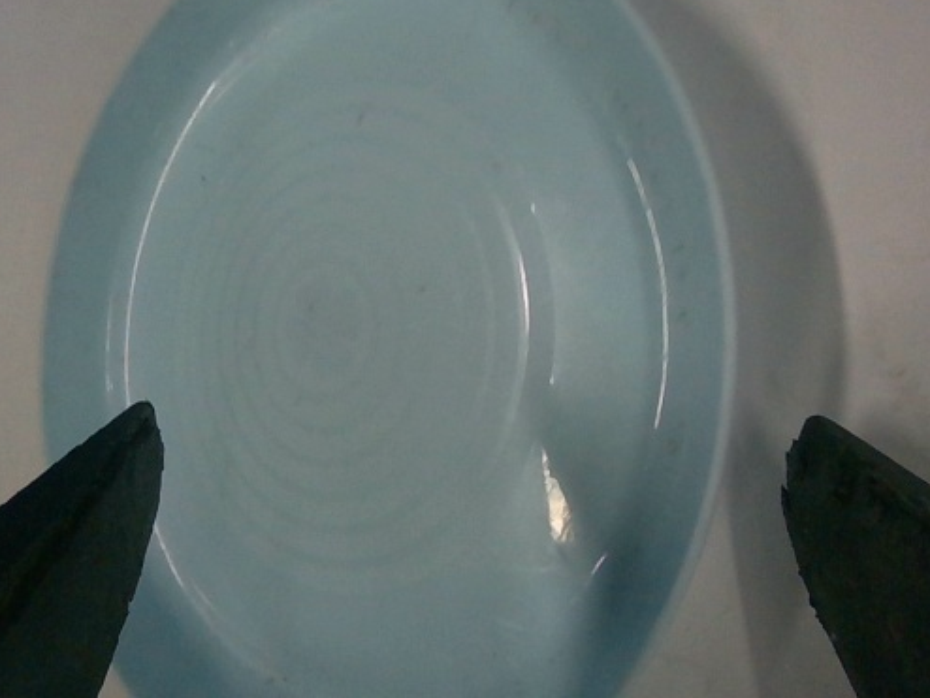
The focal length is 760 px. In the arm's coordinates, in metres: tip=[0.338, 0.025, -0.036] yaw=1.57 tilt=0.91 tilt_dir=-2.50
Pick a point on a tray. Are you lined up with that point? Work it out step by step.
Tray: at (392, 305)
Going straight down, the gripper lands at: (586, 425)
Gap right in the image: about -0.044 m
Gap up in the image: about 0.023 m
Image right, in the arm's axes = (cos(yaw), sin(yaw)) = (cos(1.57), sin(1.57)) = (0.001, 1.000)
Image up, in the arm's axes = (-sin(yaw), cos(yaw)) = (-1.000, 0.001)
Move = gap right * image right + gap up * image up = -0.044 * (0.001, 1.000) + 0.023 * (-1.000, 0.001) = (-0.023, -0.044) m
New position = tip + move = (0.338, 0.025) + (-0.023, -0.044) = (0.315, -0.019) m
Distance to move = sqrt((-0.023)^2 + (-0.044)^2) = 0.050 m
Lined up (within 0.02 m)? 0.050 >= 0.02, so no
